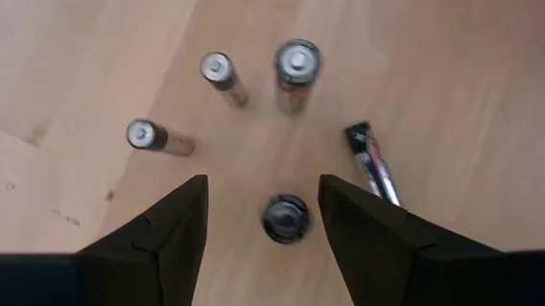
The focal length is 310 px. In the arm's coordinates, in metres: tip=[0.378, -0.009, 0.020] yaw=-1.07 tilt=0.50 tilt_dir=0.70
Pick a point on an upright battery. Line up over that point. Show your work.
Upright battery: pixel (284, 218)
Where the gripper would land: (270, 188)
Error right in the image ≈ 0.005 m
Error up in the image ≈ -0.007 m
Image right, in the arm's axes = (cos(yaw), sin(yaw)) = (cos(-1.07), sin(-1.07)) = (0.480, -0.877)
Image up, in the arm's axes = (-sin(yaw), cos(yaw)) = (0.877, 0.480)
Move = error right · image right + error up · image up = 0.005 · (0.480, -0.877) + (-0.007) · (0.877, 0.480) = (-0.004, -0.008) m
Target = tip + move = (0.378, -0.009) + (-0.004, -0.008) = (0.374, -0.017) m
Distance to move = √((-0.004)² + (-0.008)²) = 0.009 m
Already lined up (within 0.02 m)? 0.009 < 0.02, so yes
